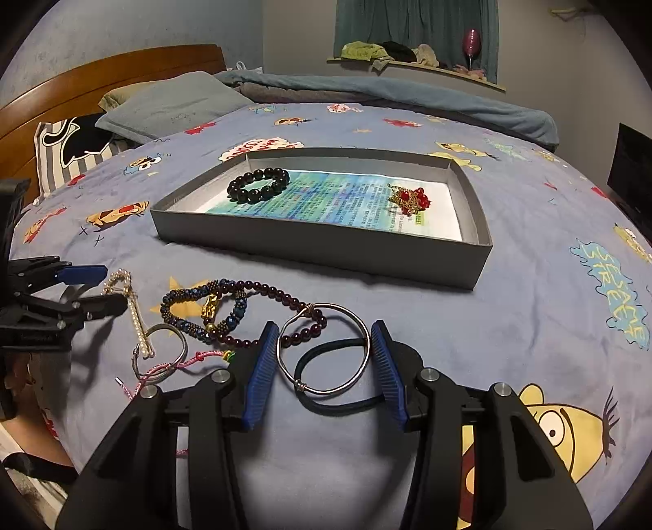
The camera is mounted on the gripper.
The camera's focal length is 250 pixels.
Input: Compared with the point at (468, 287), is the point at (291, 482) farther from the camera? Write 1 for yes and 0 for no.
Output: 0
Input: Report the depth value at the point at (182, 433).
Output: 9.4 centimetres
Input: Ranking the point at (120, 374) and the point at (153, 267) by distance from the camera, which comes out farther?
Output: The point at (153, 267)
